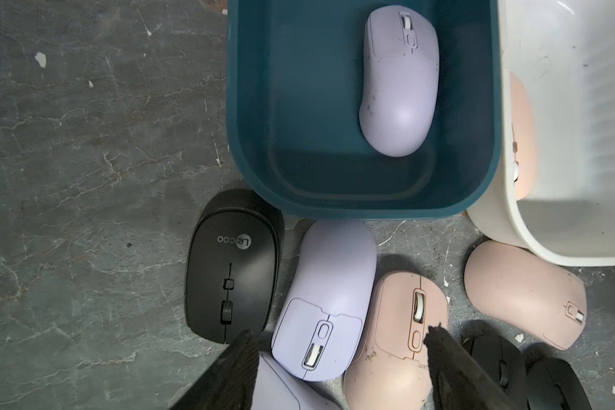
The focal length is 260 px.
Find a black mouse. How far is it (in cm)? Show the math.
Location: (239, 233)
Opposite edges: (188, 258), (277, 274)
Apparent size = √((277 - 188)² + (274 - 258)²) = 90 px
True size ≈ 5.6 cm
Distance from the camera = focal length × true size / apparent size = 260 × 5.6 / 90 = 16.2 cm
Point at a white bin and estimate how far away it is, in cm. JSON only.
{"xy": [591, 40], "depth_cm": 25.1}
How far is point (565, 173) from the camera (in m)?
0.247
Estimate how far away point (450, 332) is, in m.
0.219
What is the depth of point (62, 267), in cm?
17.6
